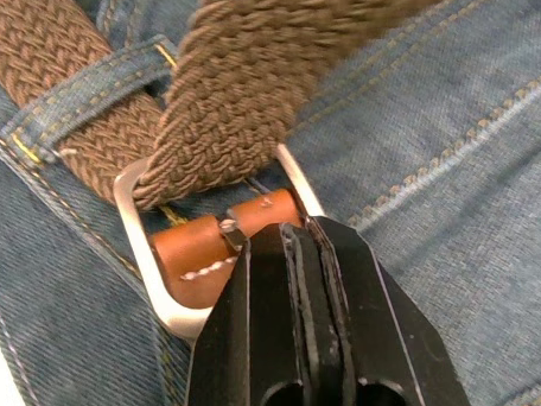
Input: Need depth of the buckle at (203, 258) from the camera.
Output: 0.096 m.
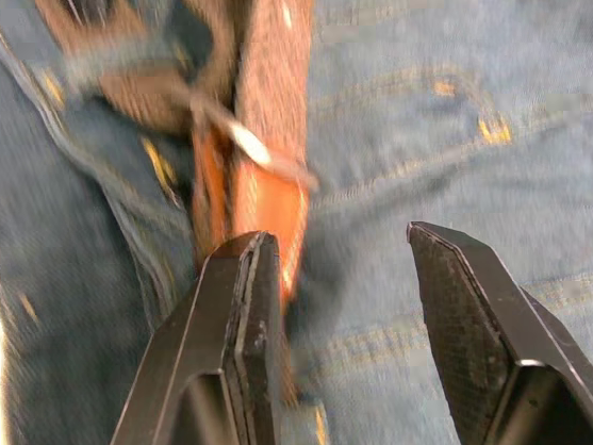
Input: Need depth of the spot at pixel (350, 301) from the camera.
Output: 0.137 m.
